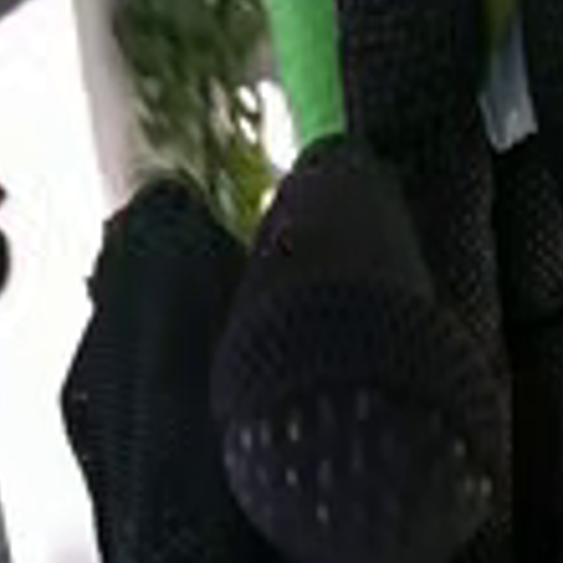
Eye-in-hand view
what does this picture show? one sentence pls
A blurry close-up of dark textured shapes, with a bright green strip and mottled greenery behind them and a bright white area on the left.
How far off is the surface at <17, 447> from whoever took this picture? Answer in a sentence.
Measured from the camera, the surface at <17, 447> is 3.22 m away.
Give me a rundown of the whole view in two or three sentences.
Dark, textured objects fill most of the frame, the nearest one rounded at the bottom with small pale spots. A bright green strip comes down from the top, beside a blurry patch of mottled green and white. The left edge is bright white, and the whole image is low-res and blurry.
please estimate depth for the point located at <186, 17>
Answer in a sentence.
The range from the camera to the point located at <186, 17> is 2.74 m.
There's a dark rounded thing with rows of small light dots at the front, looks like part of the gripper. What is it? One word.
Fingertip
